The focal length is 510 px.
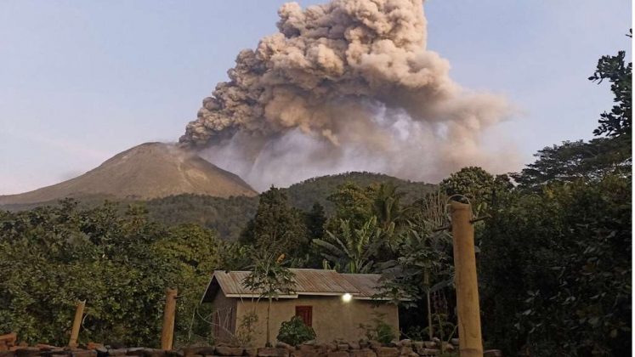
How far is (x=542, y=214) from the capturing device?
33.9 ft

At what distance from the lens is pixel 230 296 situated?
14.3 metres

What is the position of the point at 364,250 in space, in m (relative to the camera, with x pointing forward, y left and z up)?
(22.98, -2.13, -3.27)

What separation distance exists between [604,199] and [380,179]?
210 feet

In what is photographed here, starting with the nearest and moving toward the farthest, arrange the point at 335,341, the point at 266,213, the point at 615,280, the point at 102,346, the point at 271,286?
1. the point at 615,280
2. the point at 102,346
3. the point at 335,341
4. the point at 271,286
5. the point at 266,213

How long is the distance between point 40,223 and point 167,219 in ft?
145

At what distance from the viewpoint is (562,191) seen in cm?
1091

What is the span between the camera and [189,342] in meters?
13.9

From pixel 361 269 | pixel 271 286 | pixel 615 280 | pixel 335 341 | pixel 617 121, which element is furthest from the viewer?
pixel 361 269

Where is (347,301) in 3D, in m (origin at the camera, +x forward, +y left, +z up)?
(15.75, -0.93, -3.83)

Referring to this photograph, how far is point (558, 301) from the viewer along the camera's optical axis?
564 centimetres

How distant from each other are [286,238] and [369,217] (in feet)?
17.0

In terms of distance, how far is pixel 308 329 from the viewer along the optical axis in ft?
42.8

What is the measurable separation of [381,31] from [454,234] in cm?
4216

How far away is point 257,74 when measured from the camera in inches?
2060

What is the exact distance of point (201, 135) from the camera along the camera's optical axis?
5888 cm

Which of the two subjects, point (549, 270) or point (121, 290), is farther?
point (121, 290)

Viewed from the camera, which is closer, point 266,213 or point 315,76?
point 266,213

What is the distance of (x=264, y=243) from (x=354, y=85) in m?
25.0

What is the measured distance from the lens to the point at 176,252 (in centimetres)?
2592

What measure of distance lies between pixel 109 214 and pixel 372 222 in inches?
504

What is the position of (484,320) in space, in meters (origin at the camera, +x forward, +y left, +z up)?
(14.12, -4.66, -3.98)

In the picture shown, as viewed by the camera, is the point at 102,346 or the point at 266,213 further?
the point at 266,213
